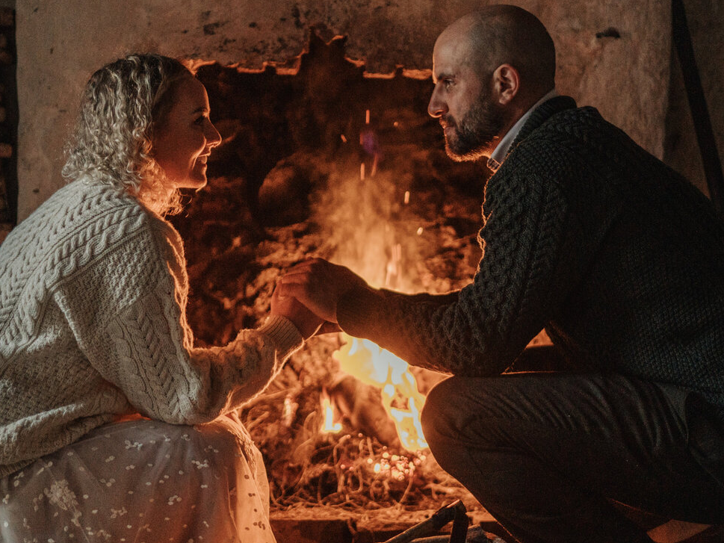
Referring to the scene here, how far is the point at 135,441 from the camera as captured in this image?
223 cm

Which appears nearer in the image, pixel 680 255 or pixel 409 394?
pixel 680 255

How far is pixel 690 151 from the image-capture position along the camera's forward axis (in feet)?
13.7

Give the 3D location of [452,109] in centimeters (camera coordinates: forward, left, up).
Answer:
(267, -28, 50)

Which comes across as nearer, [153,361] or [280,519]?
[153,361]

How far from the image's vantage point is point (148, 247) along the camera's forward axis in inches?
86.5

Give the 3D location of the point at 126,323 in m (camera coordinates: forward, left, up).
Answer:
(2.18, 0.61, -0.13)

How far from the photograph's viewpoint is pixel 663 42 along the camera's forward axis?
11.8 ft

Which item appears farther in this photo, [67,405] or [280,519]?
[280,519]

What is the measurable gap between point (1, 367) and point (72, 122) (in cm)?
145

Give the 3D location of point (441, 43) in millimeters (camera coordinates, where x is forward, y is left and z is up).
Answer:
(2700, -246, 710)

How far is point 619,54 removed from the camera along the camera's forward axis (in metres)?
3.56

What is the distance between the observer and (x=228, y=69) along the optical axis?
3332mm

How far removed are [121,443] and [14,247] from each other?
609 millimetres

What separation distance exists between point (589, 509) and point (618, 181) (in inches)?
33.8

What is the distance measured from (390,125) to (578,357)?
1.33 m

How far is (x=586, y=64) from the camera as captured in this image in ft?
11.6

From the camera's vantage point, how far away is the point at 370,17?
11.1 feet

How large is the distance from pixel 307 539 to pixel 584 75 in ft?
6.98

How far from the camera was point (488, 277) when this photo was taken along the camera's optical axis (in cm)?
227

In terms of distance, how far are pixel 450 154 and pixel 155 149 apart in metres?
0.94
